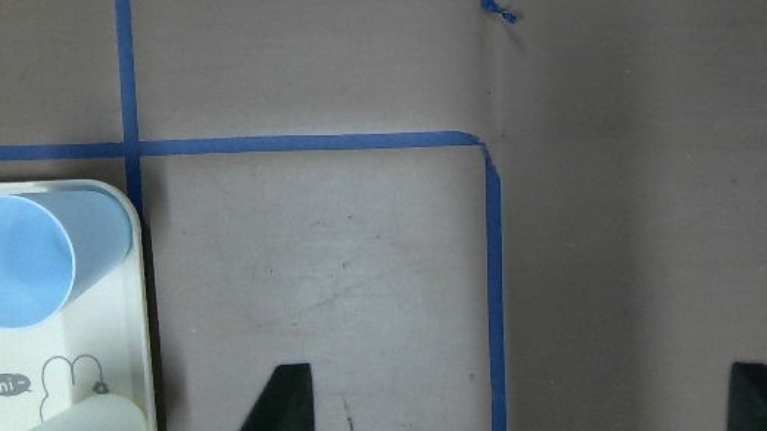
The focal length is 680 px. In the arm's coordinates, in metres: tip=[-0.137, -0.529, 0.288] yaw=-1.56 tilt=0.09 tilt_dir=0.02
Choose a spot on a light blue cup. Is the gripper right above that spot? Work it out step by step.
Light blue cup: at (44, 243)
Spot straight below the gripper: (497, 206)
Gap right in the image ≈ -0.297 m
Gap up in the image ≈ -0.018 m
Image right, in the arm's axes = (cos(yaw), sin(yaw)) = (cos(-1.56), sin(-1.56)) = (0.011, -1.000)
Image up, in the arm's axes = (-sin(yaw), cos(yaw)) = (1.000, 0.011)
Move = gap right × image right + gap up × image up = -0.297 × (0.011, -1.000) + (-0.018) × (1.000, 0.011) = (-0.021, 0.297) m
New position = tip + move = (-0.137, -0.529) + (-0.021, 0.297) = (-0.158, -0.232) m
Length of the move = √((-0.021)² + 0.297²) = 0.298 m
Lined up (within 0.02 m)? 0.298 ≥ 0.02, so no
